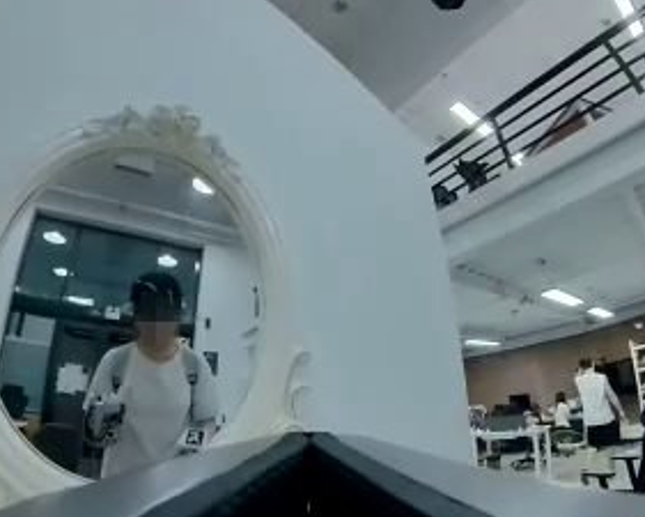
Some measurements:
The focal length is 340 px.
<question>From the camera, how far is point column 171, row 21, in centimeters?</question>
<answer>71.3 cm</answer>
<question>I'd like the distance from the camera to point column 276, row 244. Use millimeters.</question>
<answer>652 mm</answer>
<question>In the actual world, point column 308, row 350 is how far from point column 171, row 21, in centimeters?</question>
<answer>83.7 cm</answer>
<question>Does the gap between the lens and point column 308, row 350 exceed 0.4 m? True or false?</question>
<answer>true</answer>
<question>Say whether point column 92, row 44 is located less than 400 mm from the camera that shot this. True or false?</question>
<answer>false</answer>
